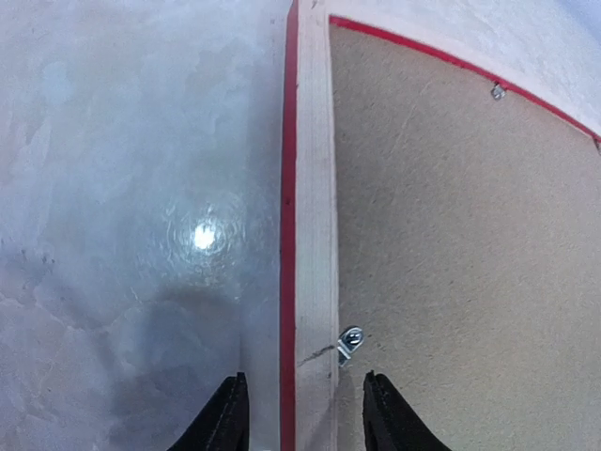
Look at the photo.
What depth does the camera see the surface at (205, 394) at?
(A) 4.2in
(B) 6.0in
A
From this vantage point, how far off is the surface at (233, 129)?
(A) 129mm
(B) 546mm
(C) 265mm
A
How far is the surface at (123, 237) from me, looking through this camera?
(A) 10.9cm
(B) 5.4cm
A
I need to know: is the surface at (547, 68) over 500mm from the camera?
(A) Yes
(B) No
B
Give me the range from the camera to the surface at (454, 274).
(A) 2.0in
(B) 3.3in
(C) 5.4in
C
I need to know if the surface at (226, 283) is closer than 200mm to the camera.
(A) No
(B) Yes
B
